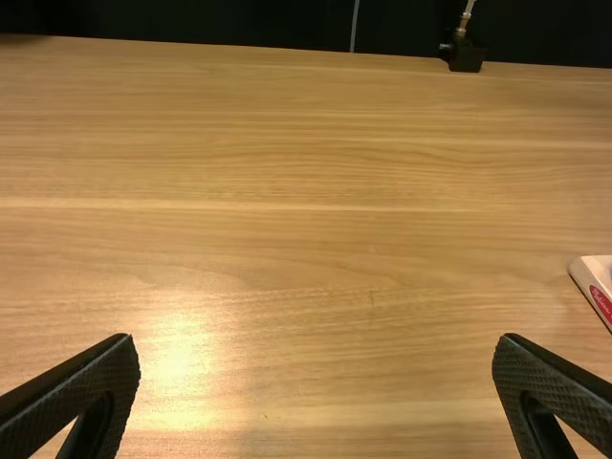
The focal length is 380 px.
Out of point (110, 96) and point (325, 47), closest to the camera is point (110, 96).
From the camera's viewpoint, the farther of point (8, 194) and point (593, 437) is point (8, 194).
The z-distance from the camera to point (455, 101) is 473 mm.
Relative to the camera, point (330, 219) sits at a depth of 302 mm.
